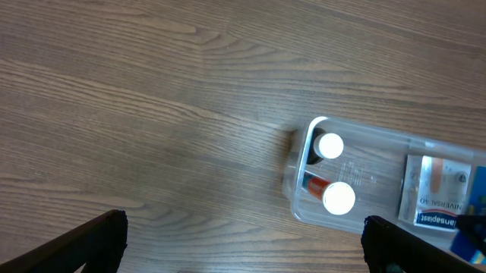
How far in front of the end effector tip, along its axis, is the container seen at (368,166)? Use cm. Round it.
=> 27 centimetres
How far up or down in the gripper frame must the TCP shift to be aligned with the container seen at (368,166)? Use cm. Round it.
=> 15 centimetres down
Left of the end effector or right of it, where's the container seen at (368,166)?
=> right
